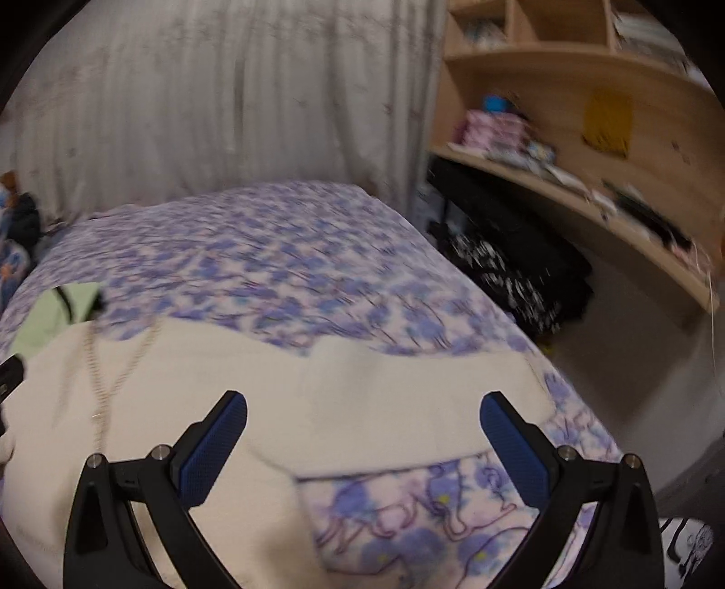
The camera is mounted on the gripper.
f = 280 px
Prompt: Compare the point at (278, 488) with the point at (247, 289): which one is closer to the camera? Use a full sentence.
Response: Looking at the point at (278, 488) and the point at (247, 289), what sits nearer the lens is the point at (278, 488).

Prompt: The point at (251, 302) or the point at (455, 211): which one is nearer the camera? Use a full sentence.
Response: Comparing the point at (251, 302) with the point at (455, 211), the nearer to the camera is the point at (251, 302).

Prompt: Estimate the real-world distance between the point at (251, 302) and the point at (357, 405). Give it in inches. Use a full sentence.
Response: The straight-line distance between the point at (251, 302) and the point at (357, 405) is 10.9 in.

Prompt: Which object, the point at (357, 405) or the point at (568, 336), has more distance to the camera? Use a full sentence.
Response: Between the point at (357, 405) and the point at (568, 336), the more distant from the lens is the point at (568, 336).

